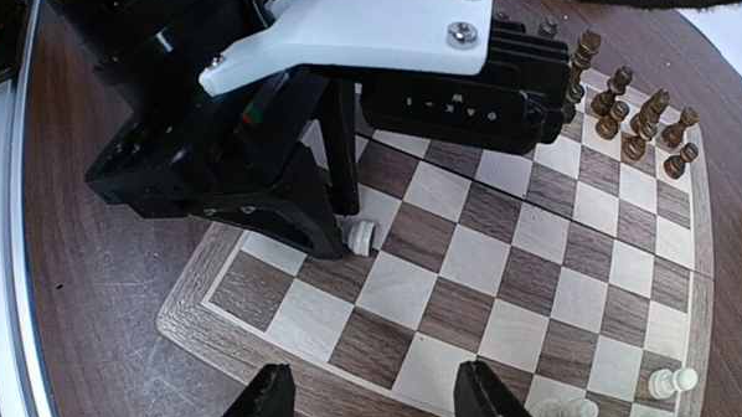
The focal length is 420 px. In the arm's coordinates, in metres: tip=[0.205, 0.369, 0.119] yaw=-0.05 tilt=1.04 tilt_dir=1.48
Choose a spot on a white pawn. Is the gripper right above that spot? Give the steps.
White pawn: at (666, 382)
Where the gripper would land: (361, 401)
Error right in the picture ≈ 0.153 m
Error up in the picture ≈ -0.011 m (measured in the arm's xy plane; from this camera angle, the point appears above the landing spot)
Picture right, in the arm's axes = (cos(yaw), sin(yaw)) = (cos(-0.05), sin(-0.05)) = (0.999, -0.050)
Picture up, in the arm's axes = (-sin(yaw), cos(yaw)) = (0.050, 0.999)
Move = error right * picture right + error up * picture up = 0.153 * (0.999, -0.050) + (-0.011) * (0.050, 0.999) = (0.152, -0.019) m
New position = tip + move = (0.205, 0.369) + (0.152, -0.019) = (0.357, 0.350) m
Distance to move = sqrt(0.152^2 + (-0.019)^2) = 0.153 m
Lined up (within 0.02 m)? 0.153 >= 0.02, so no
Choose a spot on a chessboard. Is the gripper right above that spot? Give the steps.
Chessboard: at (554, 264)
Where the gripper would land: (361, 401)
Error right in the picture ≈ 0.100 m
Error up in the picture ≈ 0.062 m
Picture right, in the arm's axes = (cos(yaw), sin(yaw)) = (cos(-0.05), sin(-0.05)) = (0.999, -0.050)
Picture up, in the arm's axes = (-sin(yaw), cos(yaw)) = (0.050, 0.999)
Move = error right * picture right + error up * picture up = 0.100 * (0.999, -0.050) + 0.062 * (0.050, 0.999) = (0.103, 0.057) m
New position = tip + move = (0.205, 0.369) + (0.103, 0.057) = (0.308, 0.426) m
Distance to move = sqrt(0.103^2 + 0.057^2) = 0.118 m
Lined up (within 0.02 m)? 0.118 >= 0.02, so no
